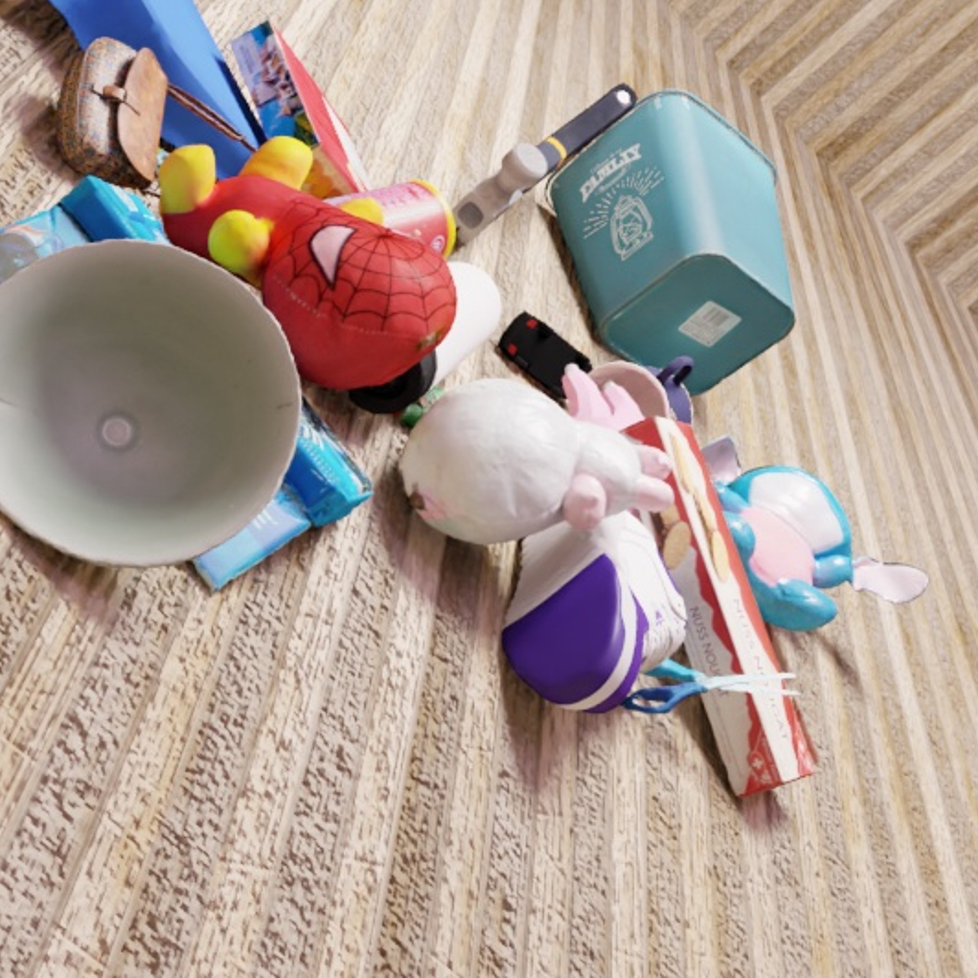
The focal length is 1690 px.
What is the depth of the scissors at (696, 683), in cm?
114.1
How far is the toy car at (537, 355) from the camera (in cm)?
140.7
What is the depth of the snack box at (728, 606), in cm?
122.4
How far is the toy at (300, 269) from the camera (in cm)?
105.9
